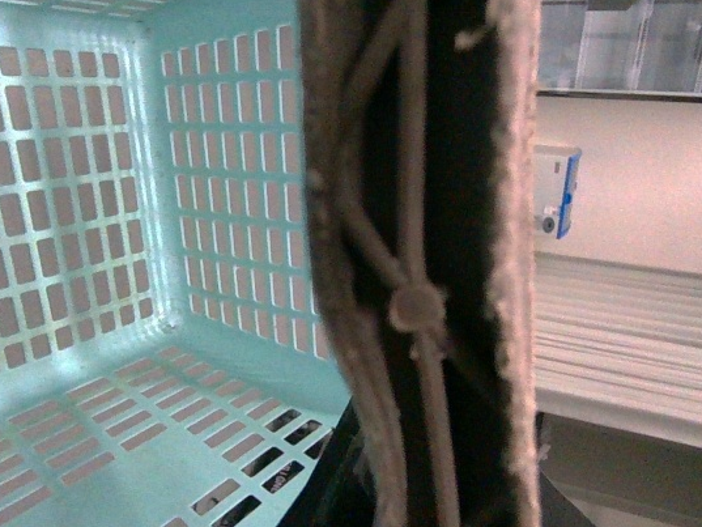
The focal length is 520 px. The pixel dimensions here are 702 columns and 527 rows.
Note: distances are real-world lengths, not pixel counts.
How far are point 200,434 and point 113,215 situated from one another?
147 mm

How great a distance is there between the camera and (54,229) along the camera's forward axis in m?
0.300

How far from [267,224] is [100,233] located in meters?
0.108

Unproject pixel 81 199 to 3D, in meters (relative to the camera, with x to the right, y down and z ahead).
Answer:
(-0.159, -0.038, 0.309)

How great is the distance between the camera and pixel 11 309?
0.955 ft

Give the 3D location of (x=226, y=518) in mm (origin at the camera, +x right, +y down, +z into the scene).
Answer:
(-57, 117, 240)

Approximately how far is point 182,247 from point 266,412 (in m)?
0.125

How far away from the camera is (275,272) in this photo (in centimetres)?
31.1

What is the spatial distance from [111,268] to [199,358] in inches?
3.22

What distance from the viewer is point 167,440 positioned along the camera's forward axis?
0.284 meters

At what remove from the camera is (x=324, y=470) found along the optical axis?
79mm

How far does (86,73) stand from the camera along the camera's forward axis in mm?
298

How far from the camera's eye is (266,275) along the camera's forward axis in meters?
0.316

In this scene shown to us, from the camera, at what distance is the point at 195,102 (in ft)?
1.012
